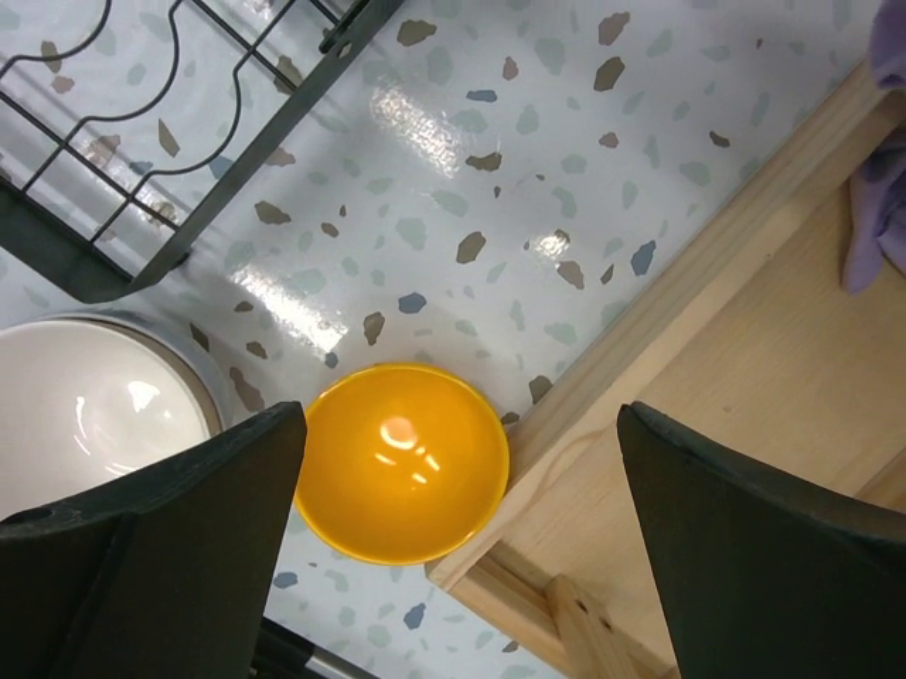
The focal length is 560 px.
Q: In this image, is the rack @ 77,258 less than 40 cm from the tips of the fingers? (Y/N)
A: Y
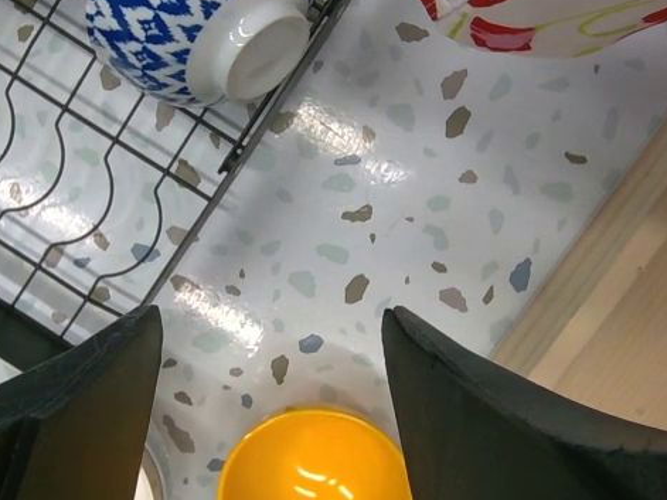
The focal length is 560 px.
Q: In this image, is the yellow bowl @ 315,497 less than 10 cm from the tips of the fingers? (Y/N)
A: N
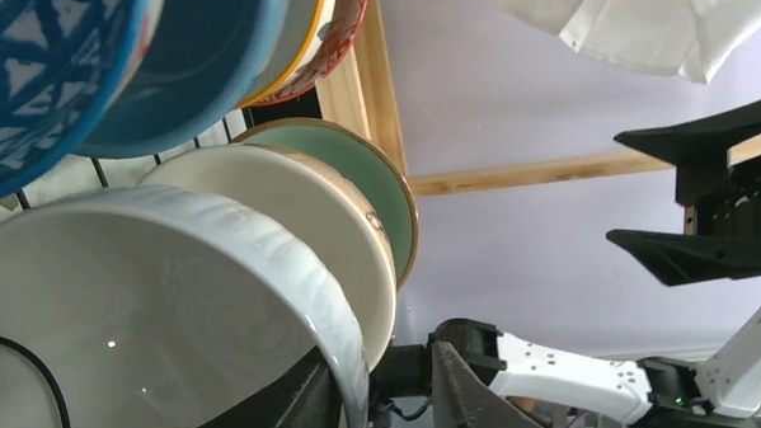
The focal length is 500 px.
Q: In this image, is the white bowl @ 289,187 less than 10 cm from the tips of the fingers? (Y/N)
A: Y
